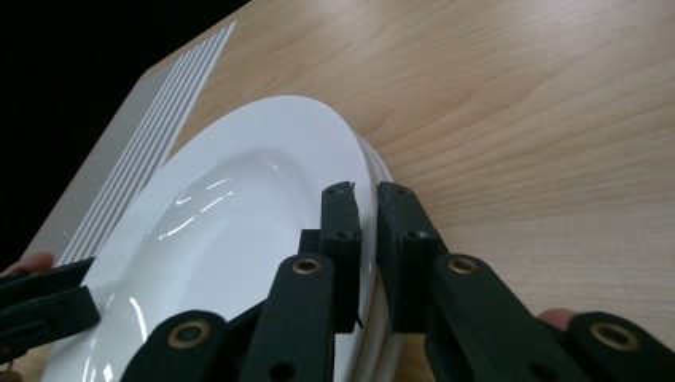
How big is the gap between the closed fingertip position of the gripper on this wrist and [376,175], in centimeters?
1.9

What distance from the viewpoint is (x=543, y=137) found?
154 millimetres

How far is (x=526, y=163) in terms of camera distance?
0.15 meters

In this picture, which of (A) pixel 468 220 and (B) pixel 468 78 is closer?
(A) pixel 468 220

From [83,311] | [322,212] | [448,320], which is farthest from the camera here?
[83,311]

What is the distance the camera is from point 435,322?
7.3cm

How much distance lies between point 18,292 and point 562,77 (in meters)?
0.34

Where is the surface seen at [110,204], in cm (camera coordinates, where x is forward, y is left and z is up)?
(41.5, 27.3, -1.7)

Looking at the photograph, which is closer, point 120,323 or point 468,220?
point 468,220

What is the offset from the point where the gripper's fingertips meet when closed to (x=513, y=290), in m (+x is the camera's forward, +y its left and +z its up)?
(0.017, -0.058, -0.031)

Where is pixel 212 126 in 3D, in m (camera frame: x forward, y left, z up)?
(0.222, 0.080, 0.041)

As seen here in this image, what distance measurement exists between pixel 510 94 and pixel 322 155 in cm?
10.4

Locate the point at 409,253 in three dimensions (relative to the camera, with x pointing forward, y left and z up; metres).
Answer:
(0.075, -0.016, -0.014)

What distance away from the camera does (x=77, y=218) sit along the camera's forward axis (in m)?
0.46

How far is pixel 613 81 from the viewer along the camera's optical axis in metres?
0.15

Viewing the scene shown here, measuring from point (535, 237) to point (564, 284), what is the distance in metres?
0.02

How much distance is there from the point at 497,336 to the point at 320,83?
0.26 m

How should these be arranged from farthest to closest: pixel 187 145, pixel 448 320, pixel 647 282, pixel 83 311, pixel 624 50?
pixel 187 145 > pixel 83 311 > pixel 624 50 > pixel 647 282 > pixel 448 320

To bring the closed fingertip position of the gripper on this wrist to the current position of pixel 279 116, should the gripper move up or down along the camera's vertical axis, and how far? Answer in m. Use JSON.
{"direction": "up", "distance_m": 0.046}

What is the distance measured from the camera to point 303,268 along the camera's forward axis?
71mm

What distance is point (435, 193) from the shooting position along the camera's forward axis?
0.560ft

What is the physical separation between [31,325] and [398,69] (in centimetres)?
25.8

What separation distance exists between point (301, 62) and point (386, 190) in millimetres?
262

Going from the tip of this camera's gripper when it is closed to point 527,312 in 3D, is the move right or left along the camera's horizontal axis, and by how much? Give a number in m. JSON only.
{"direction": "right", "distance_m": 0.023}

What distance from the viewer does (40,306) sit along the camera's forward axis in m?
0.18

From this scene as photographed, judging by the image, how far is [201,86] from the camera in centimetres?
45.5
